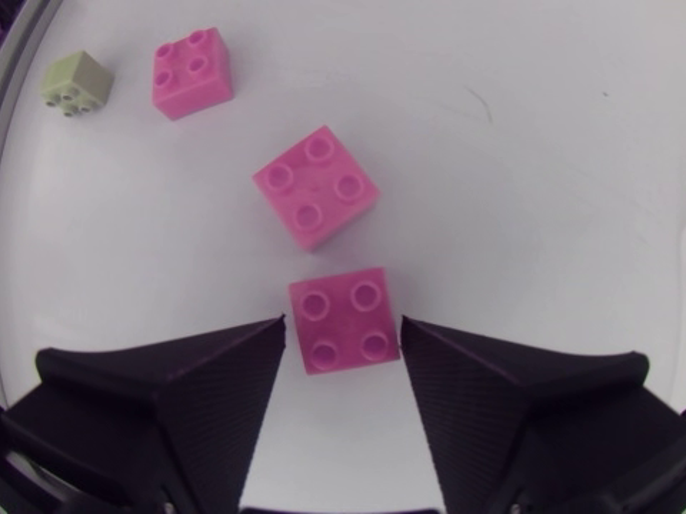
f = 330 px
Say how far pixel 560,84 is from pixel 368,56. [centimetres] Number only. 12.5
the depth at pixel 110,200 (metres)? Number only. 0.155
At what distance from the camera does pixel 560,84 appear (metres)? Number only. 0.150
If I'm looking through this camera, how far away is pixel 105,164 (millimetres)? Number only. 155
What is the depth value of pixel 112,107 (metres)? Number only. 0.156
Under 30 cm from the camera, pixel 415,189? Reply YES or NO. YES
